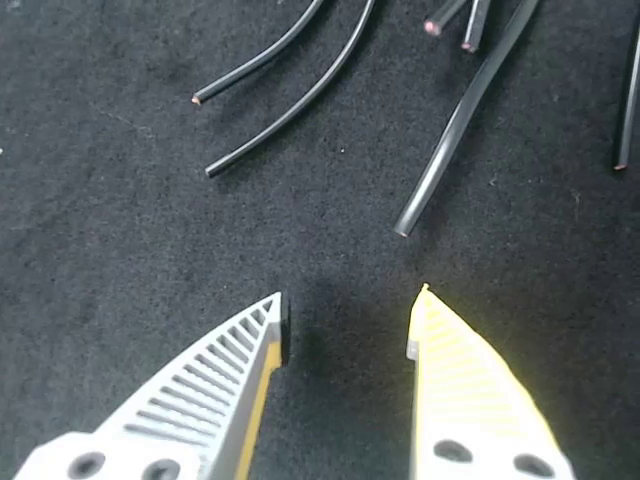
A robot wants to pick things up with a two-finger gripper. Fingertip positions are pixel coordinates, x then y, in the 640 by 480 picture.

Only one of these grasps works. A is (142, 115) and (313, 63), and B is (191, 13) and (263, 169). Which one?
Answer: B

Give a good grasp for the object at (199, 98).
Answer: [[206, 18], [258, 154]]

